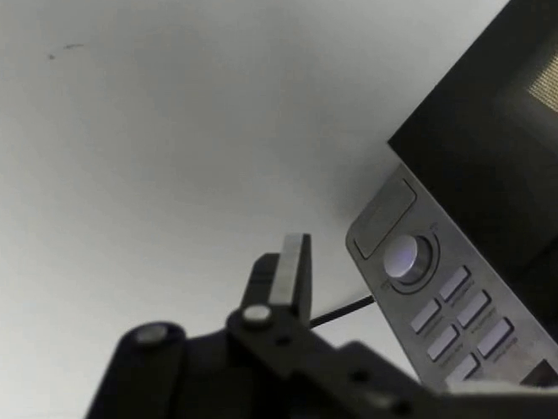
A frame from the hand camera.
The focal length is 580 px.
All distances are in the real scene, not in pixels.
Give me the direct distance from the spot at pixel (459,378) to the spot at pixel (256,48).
22.4 centimetres
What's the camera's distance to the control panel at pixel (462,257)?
33.5 centimetres
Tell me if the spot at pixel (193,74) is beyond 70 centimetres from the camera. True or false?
false
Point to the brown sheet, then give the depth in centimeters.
brown sheet not visible
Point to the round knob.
(404,258)
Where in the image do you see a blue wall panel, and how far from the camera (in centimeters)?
not visible
